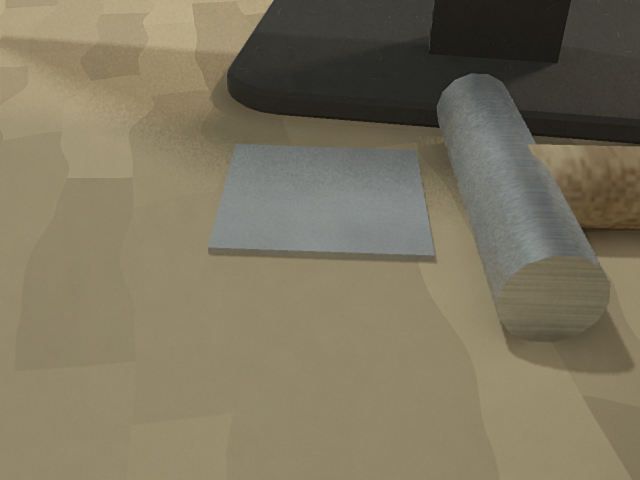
distance between the point at (337, 222) and the tile at (323, 204)	0.011 metres.
straight-line distance the point at (425, 275) to the hammer at (533, 211)	0.036 metres.
camera depth of the point at (355, 220)	0.222 metres.
depth reading for the tile at (323, 204)	0.229 metres.
the hammer at (533, 211) observed depth	0.182 metres.
